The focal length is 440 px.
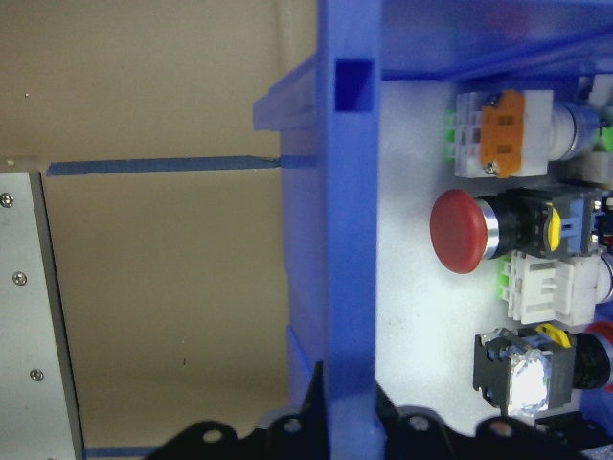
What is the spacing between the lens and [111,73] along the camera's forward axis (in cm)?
31.8

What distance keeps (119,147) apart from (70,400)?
0.21m

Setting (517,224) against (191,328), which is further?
(191,328)

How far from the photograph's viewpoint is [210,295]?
350mm

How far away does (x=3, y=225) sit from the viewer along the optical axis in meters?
0.32

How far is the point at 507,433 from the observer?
109 mm

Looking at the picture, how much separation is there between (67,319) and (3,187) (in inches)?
4.33

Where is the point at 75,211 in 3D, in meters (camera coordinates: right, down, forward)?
(-0.178, -0.014, 0.335)

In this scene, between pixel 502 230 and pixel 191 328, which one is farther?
pixel 191 328

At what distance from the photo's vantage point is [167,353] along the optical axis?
359mm

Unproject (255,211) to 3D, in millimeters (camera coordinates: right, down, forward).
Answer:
(-42, -14, 336)

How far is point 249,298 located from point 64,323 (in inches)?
5.82

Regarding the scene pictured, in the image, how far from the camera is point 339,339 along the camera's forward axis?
0.358 feet

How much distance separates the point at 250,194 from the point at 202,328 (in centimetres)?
11.6

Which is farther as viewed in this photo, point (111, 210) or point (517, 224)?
point (111, 210)

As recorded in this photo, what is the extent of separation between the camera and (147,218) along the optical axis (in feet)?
1.11

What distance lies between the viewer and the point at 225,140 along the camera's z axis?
12.85 inches

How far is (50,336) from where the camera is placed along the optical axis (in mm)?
339

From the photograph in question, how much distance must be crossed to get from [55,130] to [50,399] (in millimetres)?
208

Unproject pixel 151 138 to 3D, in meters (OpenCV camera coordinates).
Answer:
(-0.117, -0.067, 0.327)

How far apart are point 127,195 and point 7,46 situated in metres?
0.13
